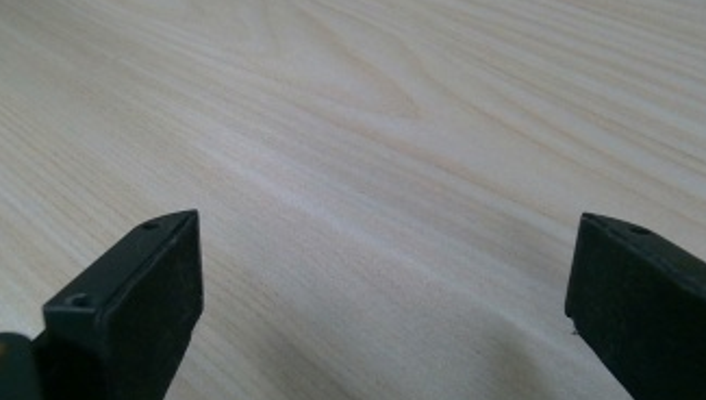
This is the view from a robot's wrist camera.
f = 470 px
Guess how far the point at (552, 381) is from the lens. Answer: Around 113 mm
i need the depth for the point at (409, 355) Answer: Around 116 mm
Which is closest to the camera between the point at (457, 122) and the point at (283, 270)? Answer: The point at (283, 270)
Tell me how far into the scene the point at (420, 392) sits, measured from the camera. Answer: Around 112 mm
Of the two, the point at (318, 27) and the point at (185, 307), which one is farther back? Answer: The point at (318, 27)
